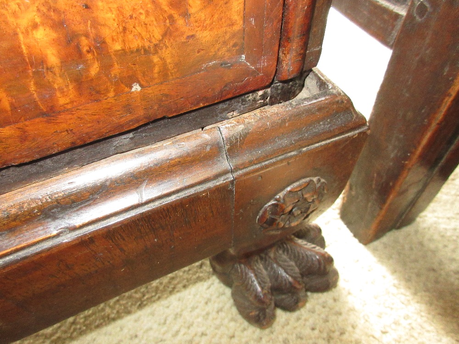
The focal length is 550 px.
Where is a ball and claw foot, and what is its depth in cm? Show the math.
Location: (277, 275)
Edge pixels: (231, 292), (330, 256)
Span in the image = √((330 - 231)² + (292 - 256)²) = 105 px
Physical span ≈ 8.8 cm
Depth = focal length · physical span / span in the image = 550 · 8.8 / 105 = 46.1 cm
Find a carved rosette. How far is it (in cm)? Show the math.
Location: (292, 204)
Edge pixels: (261, 225), (326, 182)
Span in the image = √((326 - 261)² + (225 - 182)²) = 78 px
Physical span ≈ 5.1 cm
Depth = focal length · physical span / span in the image = 550 · 5.1 / 78 = 36.0 cm
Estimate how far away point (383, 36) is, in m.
0.416
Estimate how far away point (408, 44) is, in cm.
38.5
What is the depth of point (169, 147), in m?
0.319
